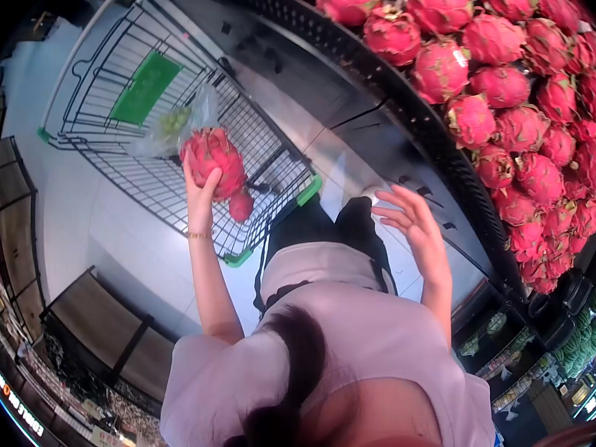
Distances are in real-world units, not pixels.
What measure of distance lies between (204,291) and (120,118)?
2.178ft

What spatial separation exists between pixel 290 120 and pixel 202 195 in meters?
0.870

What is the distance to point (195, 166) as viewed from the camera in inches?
13.80

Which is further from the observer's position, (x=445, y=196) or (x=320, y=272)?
(x=445, y=196)

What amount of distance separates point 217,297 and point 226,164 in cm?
22.1

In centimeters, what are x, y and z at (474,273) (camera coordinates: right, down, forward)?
(124.4, 34.0, 123.4)

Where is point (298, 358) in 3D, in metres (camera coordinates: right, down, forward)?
(0.000, 0.109, 0.163)

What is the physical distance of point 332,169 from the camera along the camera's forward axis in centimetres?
118.7

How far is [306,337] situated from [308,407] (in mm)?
61

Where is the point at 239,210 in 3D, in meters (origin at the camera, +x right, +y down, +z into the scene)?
(-0.198, -0.044, 0.764)

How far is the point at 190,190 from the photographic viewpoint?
1.183ft

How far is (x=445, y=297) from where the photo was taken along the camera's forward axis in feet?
0.863

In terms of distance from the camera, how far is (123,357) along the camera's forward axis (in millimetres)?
1059

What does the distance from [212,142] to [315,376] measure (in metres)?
0.337

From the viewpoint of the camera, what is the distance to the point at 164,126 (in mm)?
672

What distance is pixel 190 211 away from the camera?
35.9cm

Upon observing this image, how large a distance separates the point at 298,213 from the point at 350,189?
611mm

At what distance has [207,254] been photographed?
0.369 metres

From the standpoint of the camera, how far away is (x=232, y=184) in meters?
0.369
